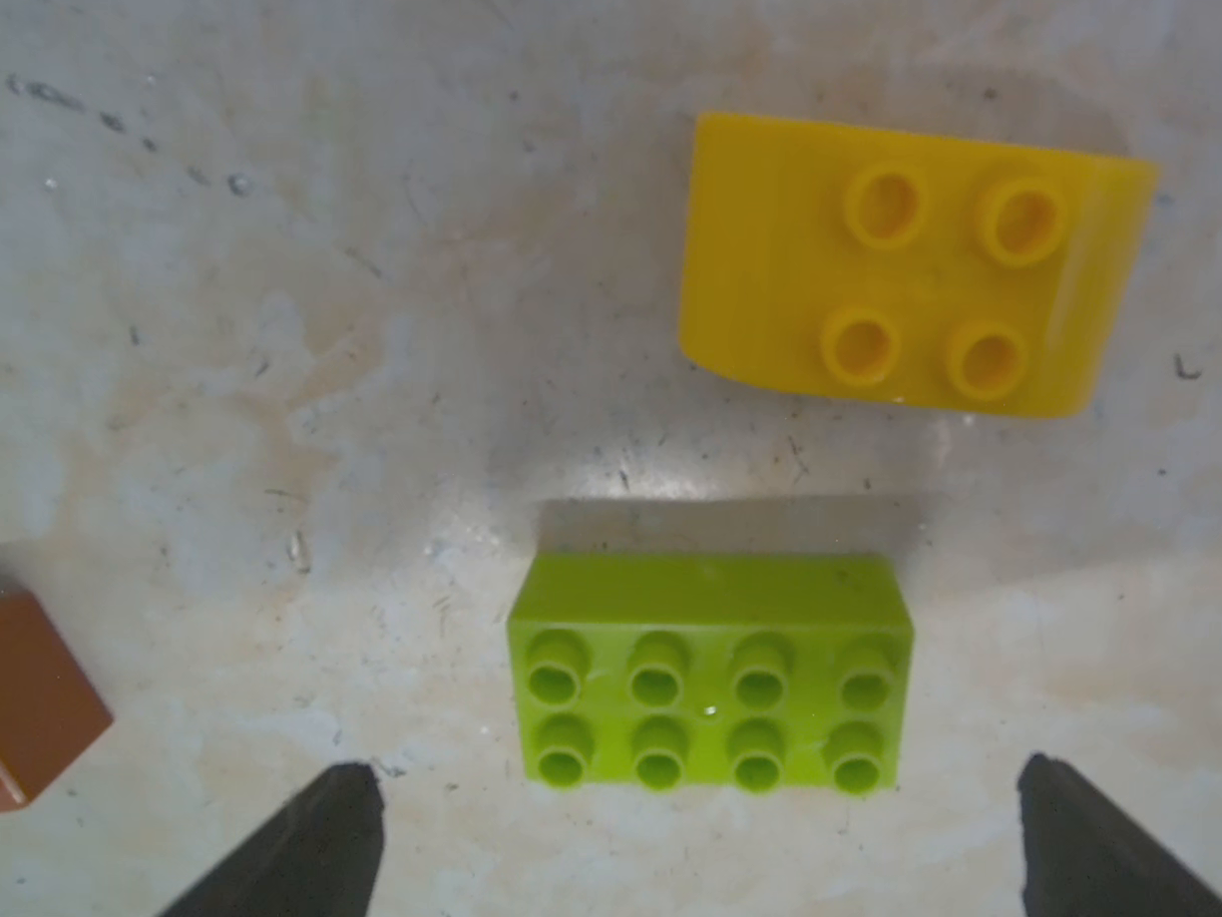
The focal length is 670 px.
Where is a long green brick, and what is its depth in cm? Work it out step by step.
Position in the image: (697, 668)
Endpoints: (513, 672), (906, 674)
Size in the image = √((906 − 513)² + (674 − 672)²) = 393 px
Real size ≈ 5.9 cm
Distance from the camera = focal length × real size ÷ size in the image = 670 × 5.9 ÷ 393 = 10.1 cm
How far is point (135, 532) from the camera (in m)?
0.12
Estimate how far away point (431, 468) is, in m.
0.11
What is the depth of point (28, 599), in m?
0.12
